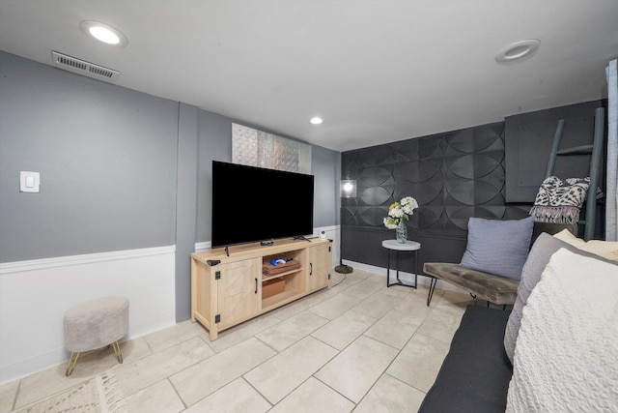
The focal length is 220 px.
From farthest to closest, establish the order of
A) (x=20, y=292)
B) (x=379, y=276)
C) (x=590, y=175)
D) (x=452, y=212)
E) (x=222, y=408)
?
(x=379, y=276), (x=452, y=212), (x=590, y=175), (x=20, y=292), (x=222, y=408)

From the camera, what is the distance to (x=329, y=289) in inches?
122

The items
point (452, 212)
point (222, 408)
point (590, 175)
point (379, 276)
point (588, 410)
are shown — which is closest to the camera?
point (588, 410)

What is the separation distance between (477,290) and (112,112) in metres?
3.55

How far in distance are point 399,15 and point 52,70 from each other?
2.44m

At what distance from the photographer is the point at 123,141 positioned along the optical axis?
1.93 metres

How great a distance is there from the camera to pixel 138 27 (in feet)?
4.21

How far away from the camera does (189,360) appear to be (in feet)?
5.59

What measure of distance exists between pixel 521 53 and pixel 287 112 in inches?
75.7

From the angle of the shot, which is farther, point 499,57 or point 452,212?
point 452,212

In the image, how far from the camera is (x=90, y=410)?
1283mm

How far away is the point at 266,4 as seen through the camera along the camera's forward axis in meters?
1.13

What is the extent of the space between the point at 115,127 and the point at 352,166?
10.8 feet

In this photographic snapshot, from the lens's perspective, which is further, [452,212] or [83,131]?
[452,212]

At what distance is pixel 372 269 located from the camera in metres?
3.78

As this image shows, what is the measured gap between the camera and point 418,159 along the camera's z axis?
131 inches

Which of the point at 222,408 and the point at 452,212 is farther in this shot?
the point at 452,212

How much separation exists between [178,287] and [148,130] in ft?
5.06

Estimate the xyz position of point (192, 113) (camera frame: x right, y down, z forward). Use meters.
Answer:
(-1.19, -0.95, 2.27)

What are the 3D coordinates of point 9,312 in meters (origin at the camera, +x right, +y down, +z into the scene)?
(-2.05, 0.73, 1.52)

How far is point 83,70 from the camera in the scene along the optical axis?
169 cm

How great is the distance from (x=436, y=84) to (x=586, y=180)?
1640 mm

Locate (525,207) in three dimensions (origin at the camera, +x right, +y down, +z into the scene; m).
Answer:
(2.47, 0.01, 2.53)
